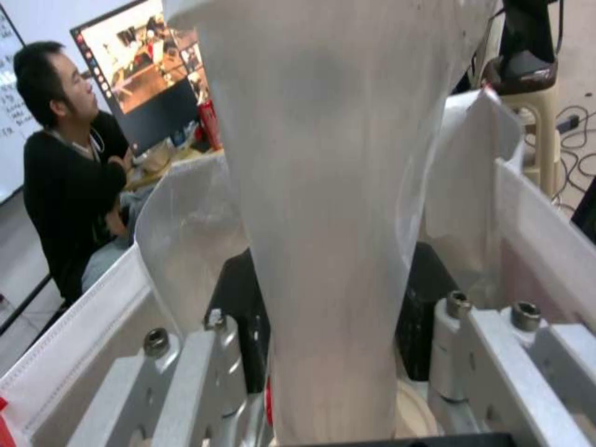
Operator: What's the camera's distance to the point at (68, 95)?
Robot: That's 120.7 cm.
Operator: Could you estimate how far the point at (179, 72) is from the camera?
Robot: Roughly 119.7 cm.
Operator: What's the straight distance from the point at (215, 207) over to the point at (68, 95)?
Robot: roughly 128.4 cm
